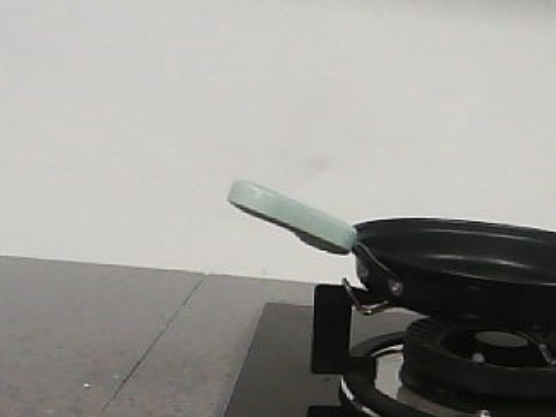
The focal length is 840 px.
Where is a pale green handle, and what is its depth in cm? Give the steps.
Pixel: (325, 232)
Endpoints: (230, 188), (353, 245)
Size in the image = sqrt((353 - 230)^2 + (245 - 188)^2) = 136 px
True size: about 5.9 cm
Depth = focal length * true size / size in the image = 840 * 5.9 / 136 = 36.4 cm
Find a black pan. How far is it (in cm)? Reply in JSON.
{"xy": [515, 263], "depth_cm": 51.6}
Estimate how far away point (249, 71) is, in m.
0.684
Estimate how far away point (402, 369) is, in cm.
46.7
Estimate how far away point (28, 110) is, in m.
0.689
